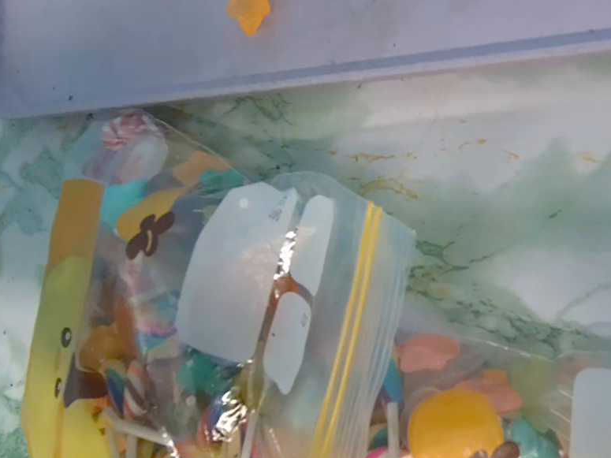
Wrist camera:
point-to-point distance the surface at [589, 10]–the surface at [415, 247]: 9.2 cm
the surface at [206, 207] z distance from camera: 19.9 cm
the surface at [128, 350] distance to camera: 21.6 cm
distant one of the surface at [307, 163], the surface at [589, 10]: The surface at [307, 163]
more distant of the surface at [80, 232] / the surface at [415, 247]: The surface at [80, 232]
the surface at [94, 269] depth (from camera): 23.0 cm
